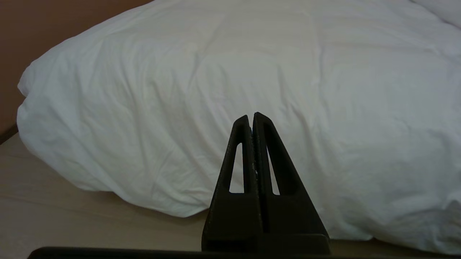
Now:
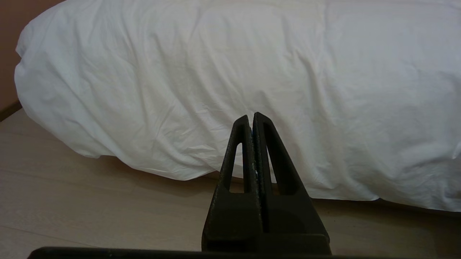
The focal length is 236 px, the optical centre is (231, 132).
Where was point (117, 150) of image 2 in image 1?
[117, 188]
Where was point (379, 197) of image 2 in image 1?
[373, 236]
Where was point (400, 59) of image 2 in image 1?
[391, 115]
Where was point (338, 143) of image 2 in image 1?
[332, 192]
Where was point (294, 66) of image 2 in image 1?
[289, 119]
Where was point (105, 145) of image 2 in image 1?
[106, 184]
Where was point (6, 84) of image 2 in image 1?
[7, 106]
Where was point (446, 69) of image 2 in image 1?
[434, 127]
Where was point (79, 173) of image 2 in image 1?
[79, 200]
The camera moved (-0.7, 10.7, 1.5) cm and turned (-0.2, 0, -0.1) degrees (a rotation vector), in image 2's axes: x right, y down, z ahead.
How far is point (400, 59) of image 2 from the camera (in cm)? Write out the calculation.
Match in image 1: (391, 115)
Lens distortion: small
Corrected for the turn = (391, 115) rotated by (0.2, 0, 0.1) degrees = (391, 114)
Parallax in y = 114 − 59 = 55 px
Pixels from centre = 114 − 132 = -18 px
Depth = (focal length × move down − pixels from centre × move ahead) ÷ parallax = (236 × 10.7 − (-18) × 1.5) ÷ 55 = (2525.2 − (-27)) ÷ 55 = 2552.2 ÷ 55 = 46.4 cm
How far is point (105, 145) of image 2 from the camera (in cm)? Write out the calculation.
Match in image 1: (106, 184)
Lens distortion: small
Corrected for the turn = (106, 184) rotated by (0.2, 0, 0.1) degrees = (106, 183)
Parallax in y = 183 − 145 = 38 px
Pixels from centre = 183 − 132 = 51 px
Depth = (focal length × move down − pixels from centre × move ahead) ÷ parallax = (236 × 10.7 − 51 × 1.5) ÷ 38 = (2525.2 − 76.5) ÷ 38 = 2448.7 ÷ 38 = 64.4 cm
